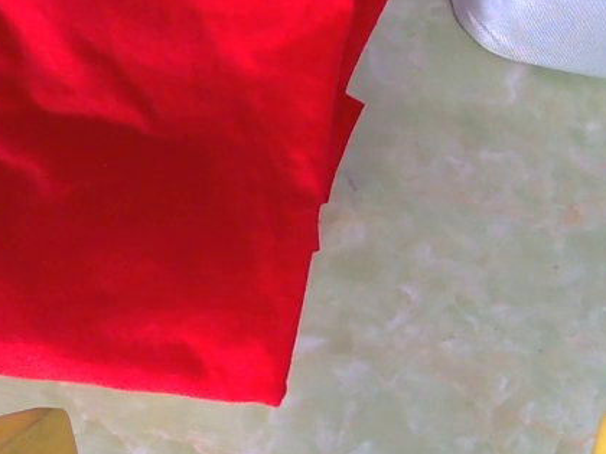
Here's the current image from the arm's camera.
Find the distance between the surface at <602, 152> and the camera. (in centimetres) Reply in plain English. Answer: The distance between the lens and the surface at <602, 152> is 33.1 centimeters.
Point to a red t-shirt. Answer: <95, 127>
